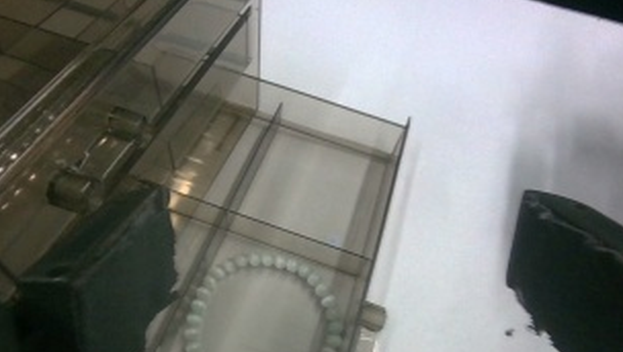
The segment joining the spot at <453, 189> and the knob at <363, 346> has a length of 4 inches.
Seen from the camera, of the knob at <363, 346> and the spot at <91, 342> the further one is the knob at <363, 346>.
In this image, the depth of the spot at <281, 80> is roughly 11 inches.
